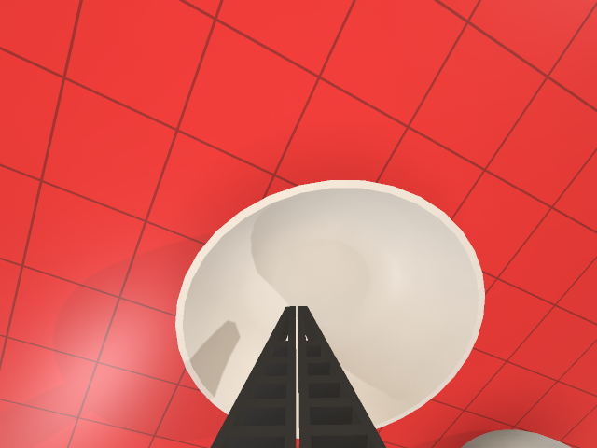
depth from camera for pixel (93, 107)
13.6 cm.
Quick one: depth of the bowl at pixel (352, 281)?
17.3 cm.
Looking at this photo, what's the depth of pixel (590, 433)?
24.5 cm.
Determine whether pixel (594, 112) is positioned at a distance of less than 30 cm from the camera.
Yep.
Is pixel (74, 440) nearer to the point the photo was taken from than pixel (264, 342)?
Nope.
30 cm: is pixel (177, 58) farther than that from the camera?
Nope.
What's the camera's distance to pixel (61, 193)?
14.8 cm.
